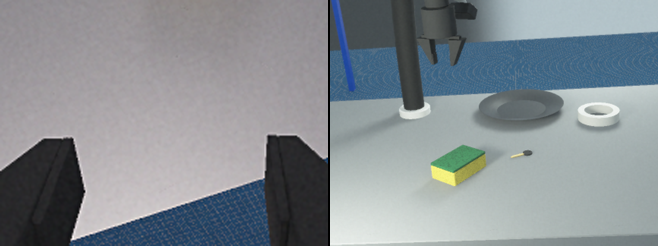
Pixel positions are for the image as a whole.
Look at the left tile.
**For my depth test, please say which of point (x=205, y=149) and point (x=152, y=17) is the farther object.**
point (x=205, y=149)

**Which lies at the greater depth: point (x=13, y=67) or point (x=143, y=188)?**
point (x=143, y=188)

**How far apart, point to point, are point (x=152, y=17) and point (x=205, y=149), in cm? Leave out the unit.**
12.8

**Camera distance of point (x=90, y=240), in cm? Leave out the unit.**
179.7

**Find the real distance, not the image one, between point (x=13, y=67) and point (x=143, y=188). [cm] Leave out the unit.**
15.5

